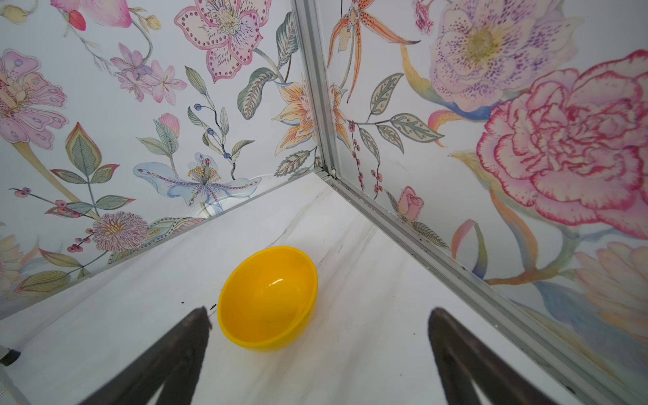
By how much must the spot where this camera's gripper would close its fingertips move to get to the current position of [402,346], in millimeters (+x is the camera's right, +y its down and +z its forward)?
(91, 98, 137)

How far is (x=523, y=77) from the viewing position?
0.19 metres

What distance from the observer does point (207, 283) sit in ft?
1.14

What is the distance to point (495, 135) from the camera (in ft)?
0.76

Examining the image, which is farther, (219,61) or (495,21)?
(219,61)

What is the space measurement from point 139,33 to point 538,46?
50.8 cm

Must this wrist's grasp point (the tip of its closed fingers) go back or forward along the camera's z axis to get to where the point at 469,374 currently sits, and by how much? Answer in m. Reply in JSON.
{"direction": "back", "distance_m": 0.023}

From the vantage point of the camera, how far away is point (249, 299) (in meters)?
0.28

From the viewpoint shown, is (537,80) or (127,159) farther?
(127,159)

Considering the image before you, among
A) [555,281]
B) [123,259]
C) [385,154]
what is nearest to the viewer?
[555,281]

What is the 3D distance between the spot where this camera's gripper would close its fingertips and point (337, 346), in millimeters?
186

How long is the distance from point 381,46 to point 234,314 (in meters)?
0.37

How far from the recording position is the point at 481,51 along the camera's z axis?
0.21 meters

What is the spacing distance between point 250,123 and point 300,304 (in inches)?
14.29

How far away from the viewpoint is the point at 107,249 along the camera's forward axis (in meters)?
0.46

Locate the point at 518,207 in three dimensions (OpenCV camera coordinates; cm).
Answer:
(21.2, 1.5, 23.6)

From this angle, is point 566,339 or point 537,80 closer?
point 537,80

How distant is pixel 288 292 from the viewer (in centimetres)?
28.9

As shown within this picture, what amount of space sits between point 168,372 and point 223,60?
1.531 feet

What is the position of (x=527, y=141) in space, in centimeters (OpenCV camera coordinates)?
(19.6, -4.3, 20.9)

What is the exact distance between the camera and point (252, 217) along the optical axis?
1.489 ft

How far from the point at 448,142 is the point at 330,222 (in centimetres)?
21.0

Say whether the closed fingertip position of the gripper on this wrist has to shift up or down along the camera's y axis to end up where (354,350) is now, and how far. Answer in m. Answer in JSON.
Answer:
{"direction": "down", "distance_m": 0.106}

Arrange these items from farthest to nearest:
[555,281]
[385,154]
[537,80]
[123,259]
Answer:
[123,259] → [385,154] → [555,281] → [537,80]

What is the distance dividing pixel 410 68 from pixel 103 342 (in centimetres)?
52.8

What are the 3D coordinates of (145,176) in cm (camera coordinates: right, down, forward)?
(-33.3, -2.9, 44.4)

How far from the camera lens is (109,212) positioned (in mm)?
438
